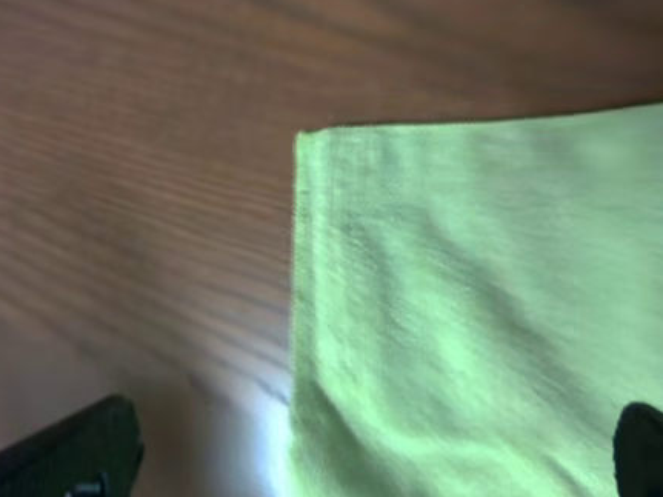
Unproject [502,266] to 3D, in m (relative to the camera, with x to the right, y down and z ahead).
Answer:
(0.083, 0.009, 0.236)

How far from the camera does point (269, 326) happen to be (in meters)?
0.28

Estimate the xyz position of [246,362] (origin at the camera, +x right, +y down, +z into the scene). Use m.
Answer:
(-0.046, 0.063, 0.281)

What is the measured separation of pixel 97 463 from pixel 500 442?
0.20 meters

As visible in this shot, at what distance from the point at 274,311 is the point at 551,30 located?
199 millimetres

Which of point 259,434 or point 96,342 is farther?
point 96,342

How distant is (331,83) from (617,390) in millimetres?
206

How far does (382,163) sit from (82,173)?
0.19 m

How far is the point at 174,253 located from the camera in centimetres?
29.7

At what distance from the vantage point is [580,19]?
0.23 metres

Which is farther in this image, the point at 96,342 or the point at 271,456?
the point at 96,342

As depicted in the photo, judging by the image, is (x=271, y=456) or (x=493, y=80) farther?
(x=271, y=456)

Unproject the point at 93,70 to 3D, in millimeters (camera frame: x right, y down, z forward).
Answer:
(-144, -108, 315)

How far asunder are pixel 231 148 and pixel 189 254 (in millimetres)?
65

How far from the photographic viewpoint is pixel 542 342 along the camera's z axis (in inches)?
9.02

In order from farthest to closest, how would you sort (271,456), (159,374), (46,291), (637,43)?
(46,291) > (159,374) > (271,456) > (637,43)

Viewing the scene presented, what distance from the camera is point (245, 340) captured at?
28.2 cm

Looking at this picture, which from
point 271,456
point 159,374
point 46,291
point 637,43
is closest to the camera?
point 637,43

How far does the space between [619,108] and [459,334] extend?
0.13 meters

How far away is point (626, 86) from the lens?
21.8 cm

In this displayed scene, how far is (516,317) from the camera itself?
23.3 cm

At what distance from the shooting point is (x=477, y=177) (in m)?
0.24

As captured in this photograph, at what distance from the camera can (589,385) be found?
8.74 inches
